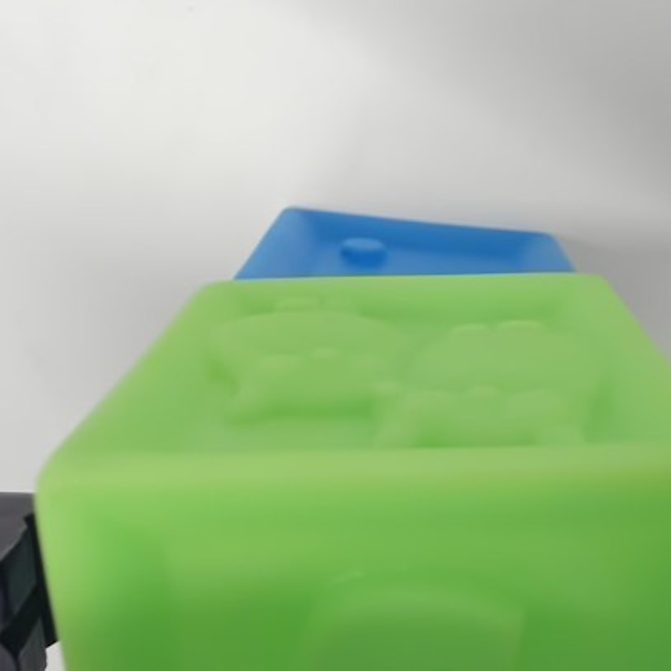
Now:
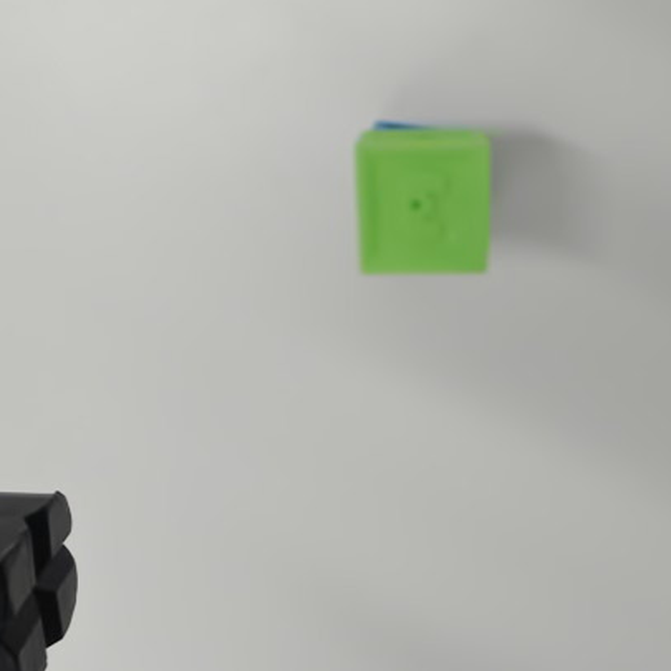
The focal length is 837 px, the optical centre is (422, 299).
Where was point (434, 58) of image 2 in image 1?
[439, 43]
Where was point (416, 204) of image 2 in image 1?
out of view
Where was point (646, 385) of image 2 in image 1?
out of view
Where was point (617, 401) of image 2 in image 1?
out of view
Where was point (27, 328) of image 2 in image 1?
out of view
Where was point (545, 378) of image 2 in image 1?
out of view
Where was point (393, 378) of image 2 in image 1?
out of view
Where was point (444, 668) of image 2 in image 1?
out of view
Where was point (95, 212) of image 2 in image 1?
out of view
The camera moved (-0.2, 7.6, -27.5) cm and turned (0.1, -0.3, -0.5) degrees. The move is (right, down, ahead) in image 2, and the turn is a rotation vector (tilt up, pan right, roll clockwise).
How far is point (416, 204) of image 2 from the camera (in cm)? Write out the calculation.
In image 1: out of view, so can't triangulate
Depth by eye ≈ 34.7 cm
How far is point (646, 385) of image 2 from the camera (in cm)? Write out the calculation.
In image 1: out of view, so can't triangulate
Depth by eye ≈ 47.9 cm
